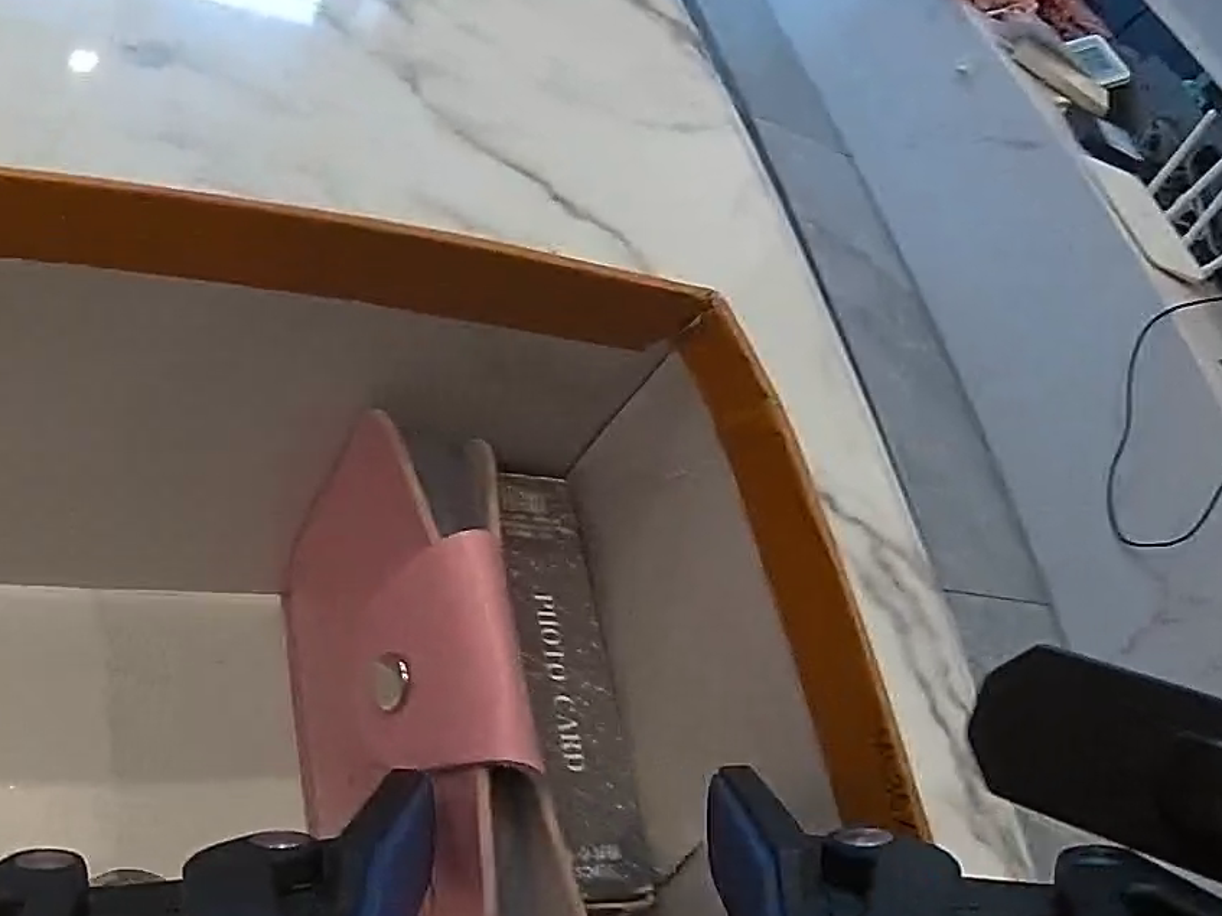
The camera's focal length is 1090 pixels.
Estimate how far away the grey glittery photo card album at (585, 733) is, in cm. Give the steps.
Physical span ≈ 8.9 cm
Edges: (522, 475), (629, 909)
Apparent span = √((629 − 522)² + (909 − 475)²) = 447 px
Distance from the camera = focal length × physical span ÷ apparent span = 1090 × 8.9 ÷ 447 = 21.7 cm
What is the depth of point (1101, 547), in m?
1.116
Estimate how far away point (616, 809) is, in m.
0.195
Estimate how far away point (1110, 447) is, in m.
1.115
